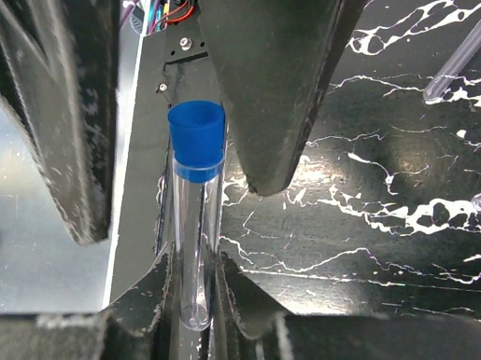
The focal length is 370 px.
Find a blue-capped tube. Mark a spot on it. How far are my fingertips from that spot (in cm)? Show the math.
Where the fingertips would meet: at (197, 252), depth ≈ 14.9 cm
Blue-capped tube: at (196, 121), depth ≈ 7.9 cm
Forward = object depth − fingertip depth = 7.9 − 14.9 = -7.0 cm
Right of the fingertips ≈ 0.1 cm
Down from the fingertips ≈ -3.7 cm
Straight-line distance = √(forward² + right² + down²) = √((-7.0)² + 0.1² + (-3.7)²) = 7.9 cm
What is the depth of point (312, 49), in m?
0.079
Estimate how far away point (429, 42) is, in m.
0.289
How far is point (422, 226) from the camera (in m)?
0.266
